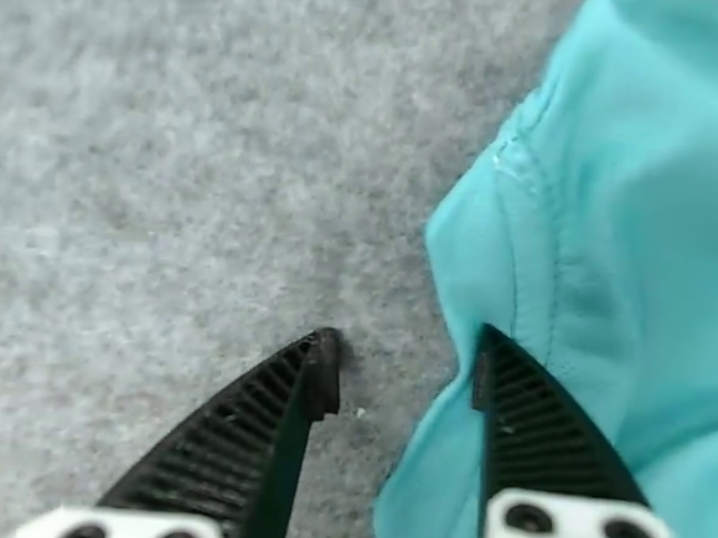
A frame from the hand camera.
Between the spot at pixel (580, 517) and the spot at pixel (98, 45), the one lying at greater depth is the spot at pixel (98, 45).
Between the spot at pixel (253, 482) and the spot at pixel (156, 321), the one lying at greater depth is the spot at pixel (156, 321).
Between the spot at pixel (332, 481) and the spot at pixel (127, 282), the one lying at greater depth is the spot at pixel (332, 481).
Looking through the camera, the spot at pixel (22, 8) is about 0.098 m away.
Going straight from the spot at pixel (253, 482) to the spot at pixel (156, 321) covers 0.049 m.
